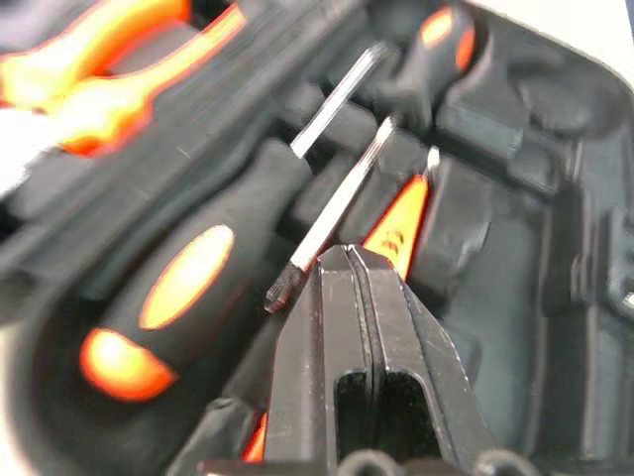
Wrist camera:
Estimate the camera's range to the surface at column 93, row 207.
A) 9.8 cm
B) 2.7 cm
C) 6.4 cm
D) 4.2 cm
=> A
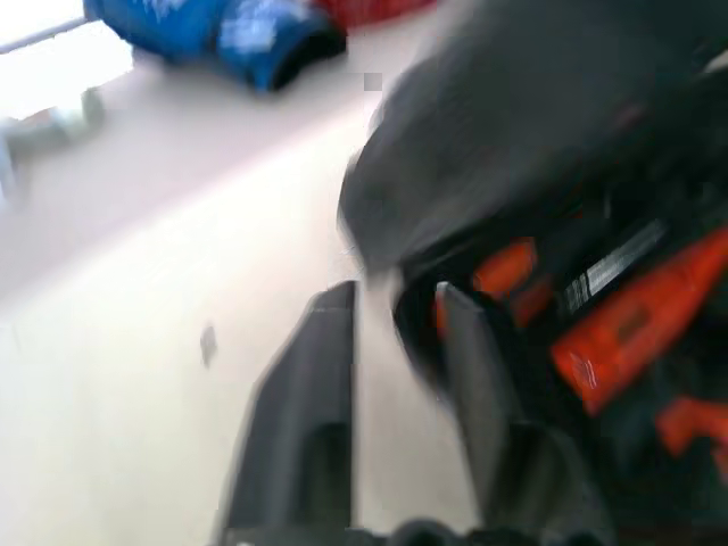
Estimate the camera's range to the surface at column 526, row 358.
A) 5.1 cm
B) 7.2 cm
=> B
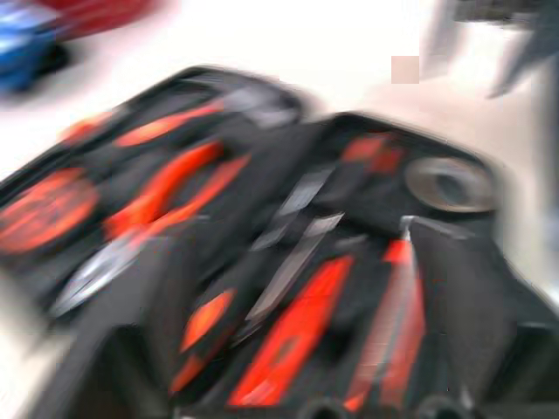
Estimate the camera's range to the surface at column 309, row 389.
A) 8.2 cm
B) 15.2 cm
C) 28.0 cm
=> B
